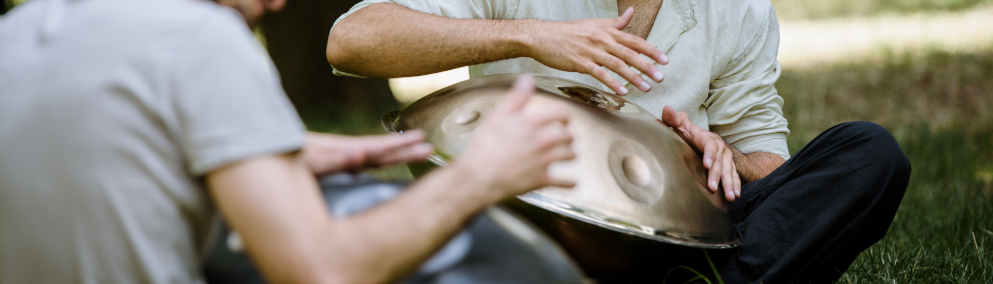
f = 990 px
camera distance: the surface at <159, 112> less than the steel handpan drum at <601, 169>?
Yes

Estimate, in the real 3D scene, the distance from the surface at <75, 81> to the steel handpan drum at <601, 169>. (Unit: cm) Tell me briefly.
The distance from the surface at <75, 81> to the steel handpan drum at <601, 169> is 71 centimeters.

Estimate the real-world distance between the surface at <159, 112> and the surface at <109, 213>. (Unit: cm) Tell me briefly.
As the crow flies, the surface at <159, 112> to the surface at <109, 213> is 12 centimeters.

